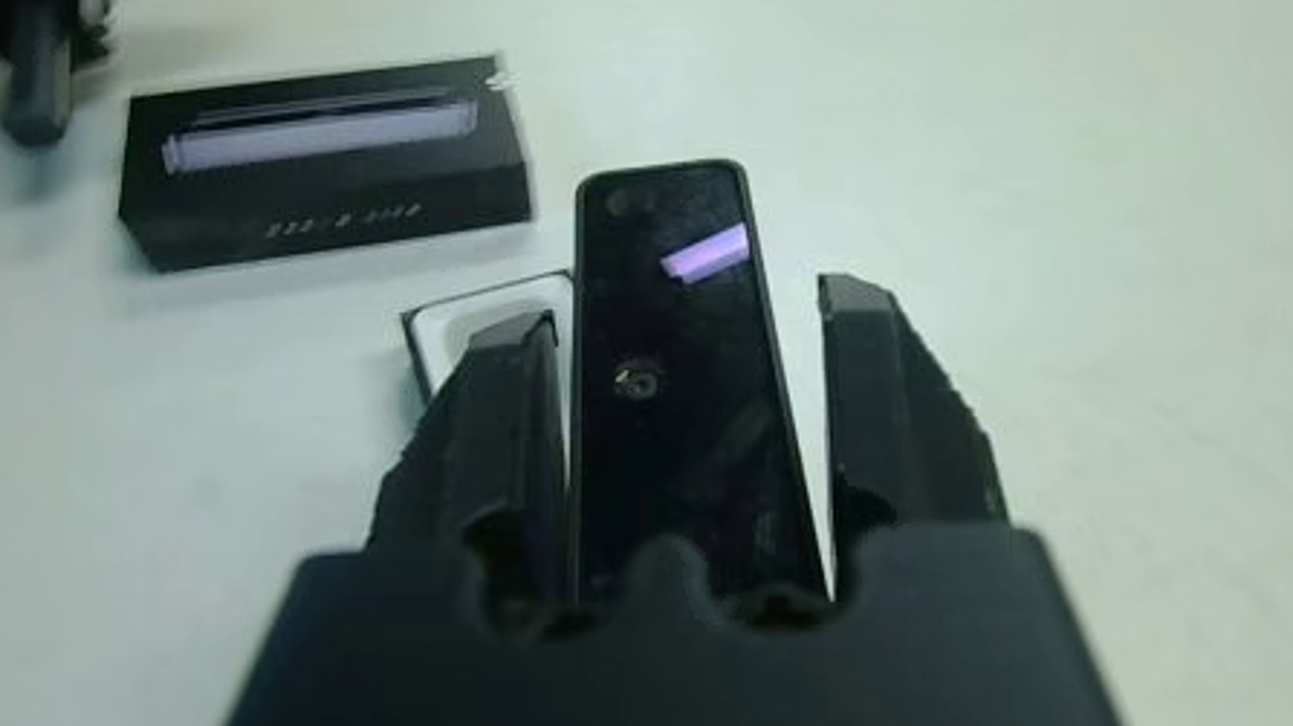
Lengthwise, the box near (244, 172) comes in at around 10 cm.
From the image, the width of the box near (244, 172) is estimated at 5 cm.
